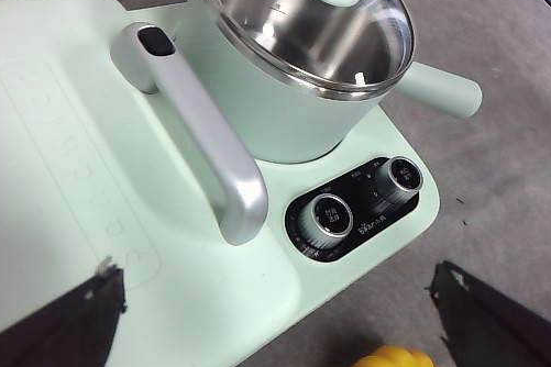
Quick one: lateral offset from the jaws to the lid at [307, 0] (cm)?
Answer: Roughly 1.6 cm right.
if the hand moves 10 cm straight ahead, does it still fall short of the lid at [307, 0]
Answer: yes
In this camera frame, is the lid at [307, 0] above or below where the gripper is pointing, i.e. should it move up or down?
Answer: Up in the wrist-cam view.
